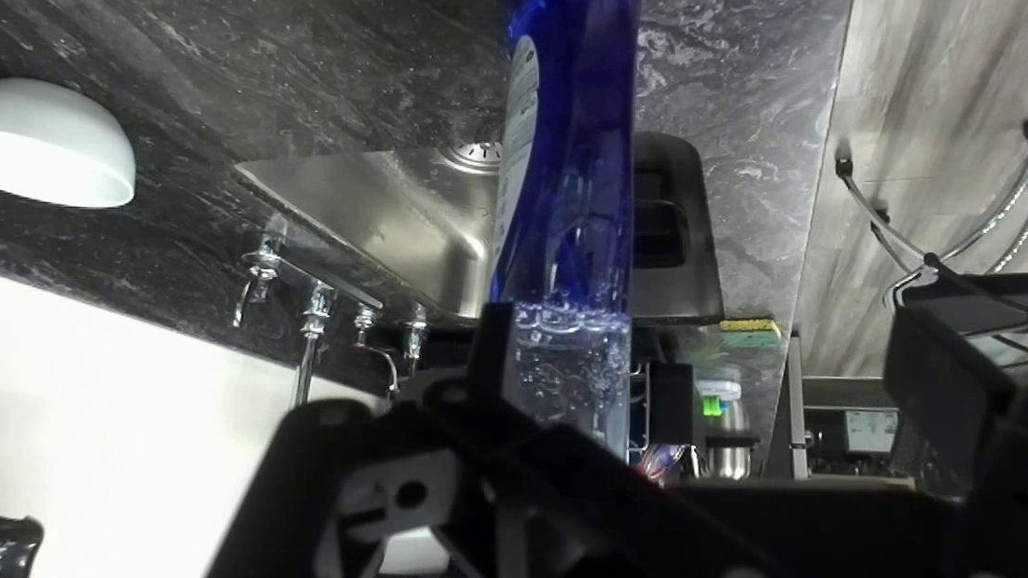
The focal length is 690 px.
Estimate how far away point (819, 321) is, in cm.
409.9
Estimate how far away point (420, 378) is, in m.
1.00
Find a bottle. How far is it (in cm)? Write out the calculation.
Location: (565, 180)
Endpoints: (499, 196), (632, 200)
Size in pixels = sqrt((632 - 499)**2 + (200 - 196)**2) = 133 px
Actual size ~ 5.5 cm
Depth = focal length * actual size / size in pixels = 690 * 5.5 / 133 = 28.5 cm
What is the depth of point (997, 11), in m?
1.55
